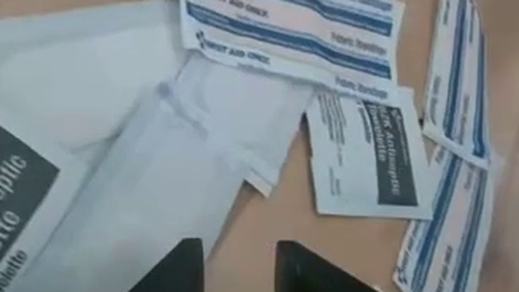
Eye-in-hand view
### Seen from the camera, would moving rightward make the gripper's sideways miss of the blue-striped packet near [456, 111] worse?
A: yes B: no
B

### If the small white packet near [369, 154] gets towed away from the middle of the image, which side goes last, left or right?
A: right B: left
B

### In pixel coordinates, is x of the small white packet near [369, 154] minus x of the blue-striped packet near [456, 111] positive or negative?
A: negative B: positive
A

